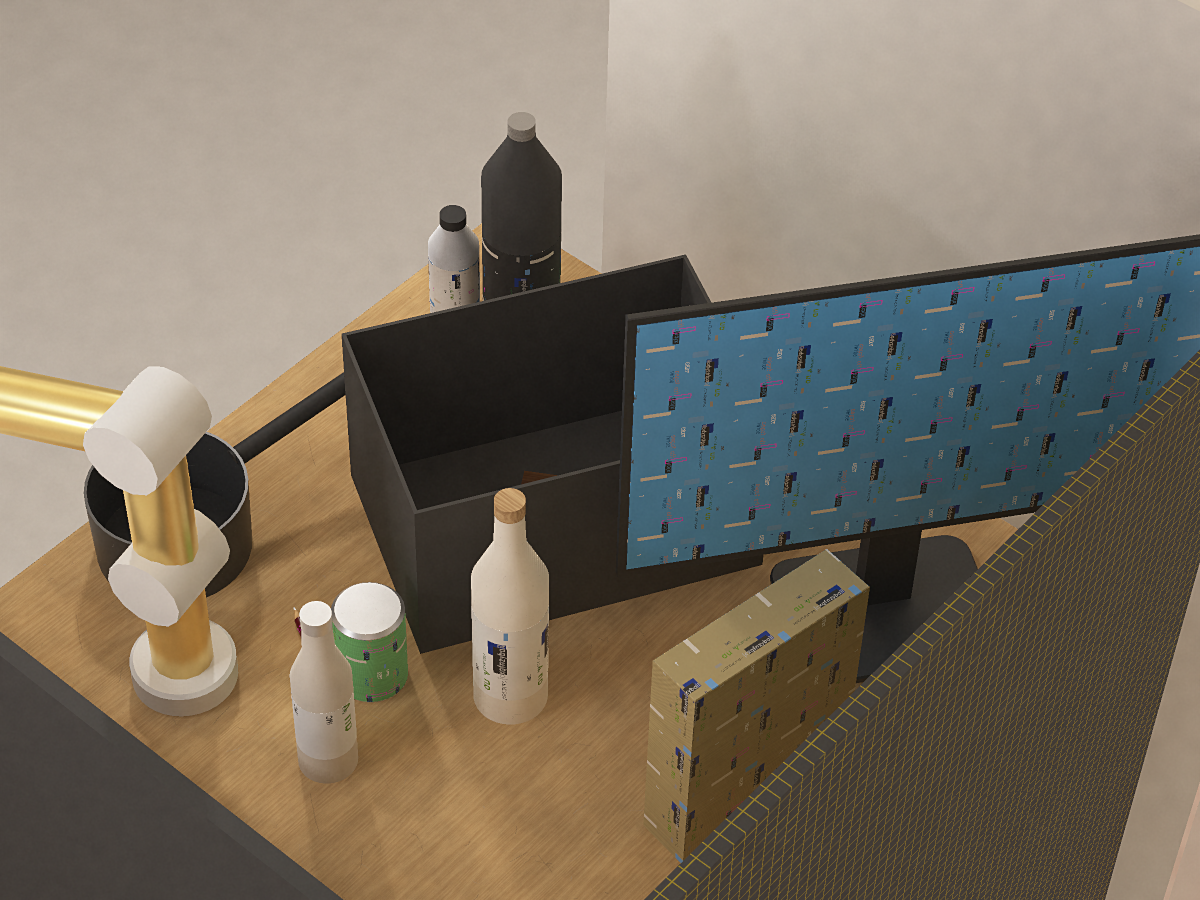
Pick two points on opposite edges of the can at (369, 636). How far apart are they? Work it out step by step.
Real size ≈ 12.4 cm
Edge pixels: (366, 582), (373, 701)
Apparent size = √((373 - 366)² + (701 - 582)²) = 119 px
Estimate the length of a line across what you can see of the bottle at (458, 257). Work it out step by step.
Real size ≈ 5.7 cm
Edge pixels: (428, 259), (479, 257)
Apparent size = √((479 - 428)² + (259 - 257)²) = 51 px
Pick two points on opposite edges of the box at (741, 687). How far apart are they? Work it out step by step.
Real size ≈ 28.6 cm
Edge pixels: (646, 782), (855, 575)
Apparent size = √((855 - 646)² + (782 - 575)²) = 294 px
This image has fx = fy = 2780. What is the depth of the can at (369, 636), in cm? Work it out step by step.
Distance from the camera = focal length × real size / apparent size = 2780 × 12.4 / 119 = 289.7 cm
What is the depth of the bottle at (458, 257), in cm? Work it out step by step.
Distance from the camera = focal length × real size / apparent size = 2780 × 5.7 / 51 = 310.7 cm
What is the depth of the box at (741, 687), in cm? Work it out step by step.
Distance from the camera = focal length × real size / apparent size = 2780 × 28.6 / 294 = 270.4 cm
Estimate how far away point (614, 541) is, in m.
2.847
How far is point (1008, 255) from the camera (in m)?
3.086
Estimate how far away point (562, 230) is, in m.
4.552
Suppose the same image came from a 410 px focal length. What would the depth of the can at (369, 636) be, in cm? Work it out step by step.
Distance from the camera = focal length × real size / apparent size = 410 × 12.4 / 119 = 42.7 cm
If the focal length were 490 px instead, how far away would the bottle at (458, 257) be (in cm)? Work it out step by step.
Distance from the camera = focal length × real size / apparent size = 490 × 5.7 / 51 = 54.8 cm
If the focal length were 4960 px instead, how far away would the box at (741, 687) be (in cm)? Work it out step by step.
Distance from the camera = focal length × real size / apparent size = 4960 × 28.6 / 294 = 482.5 cm
